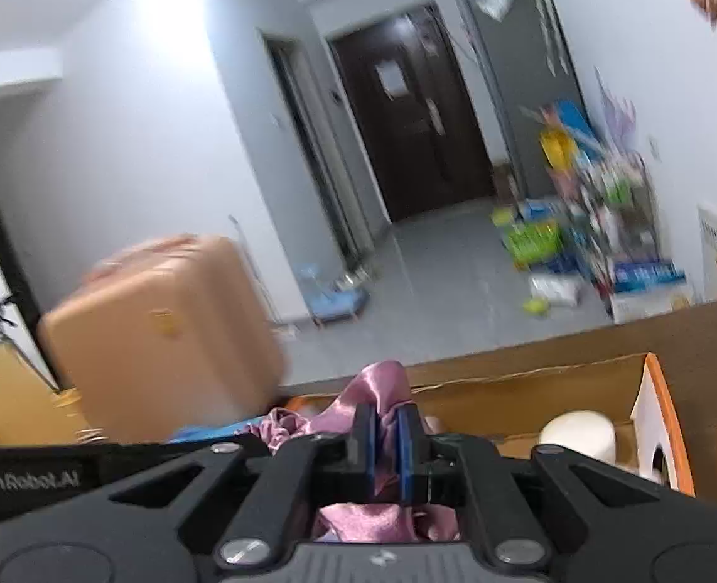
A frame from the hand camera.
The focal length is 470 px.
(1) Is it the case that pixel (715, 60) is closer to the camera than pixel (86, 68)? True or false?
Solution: True.
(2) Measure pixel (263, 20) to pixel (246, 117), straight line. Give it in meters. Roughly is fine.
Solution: It comes to 1.1 meters.
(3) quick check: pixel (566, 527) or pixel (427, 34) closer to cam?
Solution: That's pixel (566, 527).
